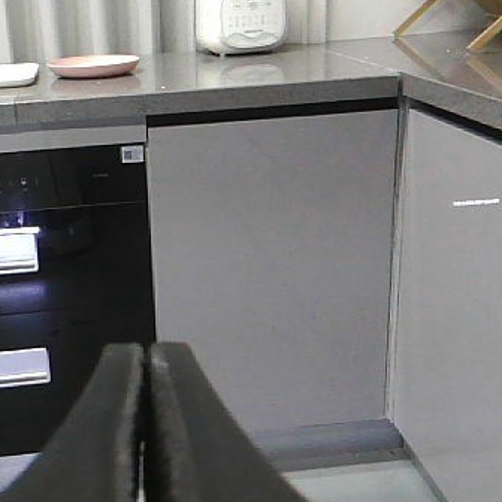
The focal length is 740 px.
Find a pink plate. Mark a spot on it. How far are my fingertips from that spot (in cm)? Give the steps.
Where the fingertips would meet: pixel (148, 399), depth ≈ 12.0 cm
Pink plate: pixel (93, 64), depth ≈ 151.5 cm
Ahead = object depth − fingertip depth = 151.5 − 12.0 = 139.5 cm
Right of the fingertips ≈ -11.3 cm
Down from the fingertips ≈ -33.6 cm
Straight-line distance = √(ahead² + right² + down²) = √(139.5² + (-11.3)² + (-33.6)²) = 143.9 cm
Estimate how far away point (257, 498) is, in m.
0.075
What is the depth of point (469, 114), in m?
1.106
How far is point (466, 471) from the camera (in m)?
1.228
